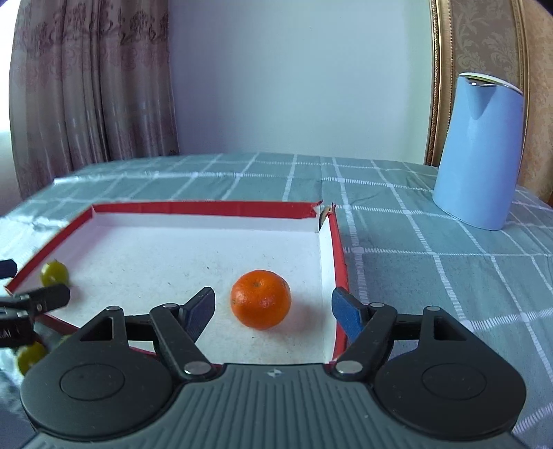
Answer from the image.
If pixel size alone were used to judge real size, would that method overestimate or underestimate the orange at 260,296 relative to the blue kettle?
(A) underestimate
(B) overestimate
(B) overestimate
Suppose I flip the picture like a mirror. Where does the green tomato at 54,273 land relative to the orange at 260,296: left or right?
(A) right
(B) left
(A) right
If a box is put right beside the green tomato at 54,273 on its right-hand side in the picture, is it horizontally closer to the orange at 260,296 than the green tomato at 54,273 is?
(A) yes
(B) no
(A) yes
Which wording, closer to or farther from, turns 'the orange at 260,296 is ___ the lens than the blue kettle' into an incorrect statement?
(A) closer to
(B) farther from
(B) farther from
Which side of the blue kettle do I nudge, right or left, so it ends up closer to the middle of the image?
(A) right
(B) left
(A) right
